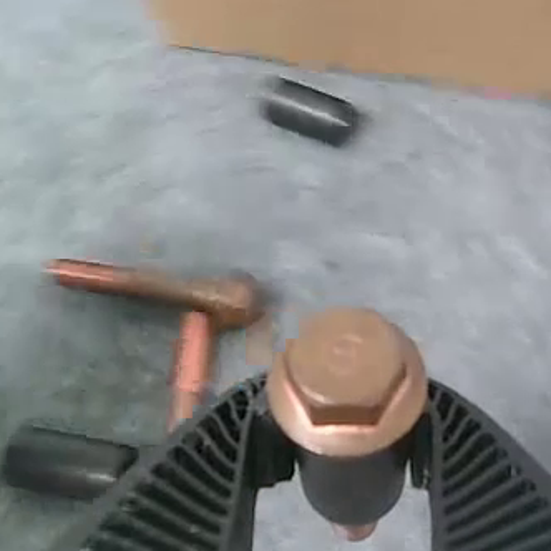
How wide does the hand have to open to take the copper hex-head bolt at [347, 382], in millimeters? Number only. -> 21
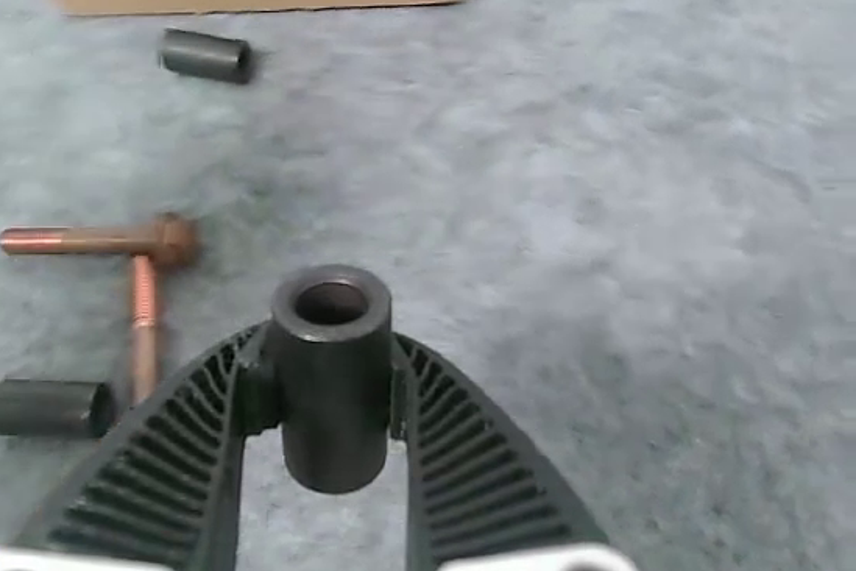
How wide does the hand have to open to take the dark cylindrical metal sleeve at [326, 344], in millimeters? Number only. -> 19
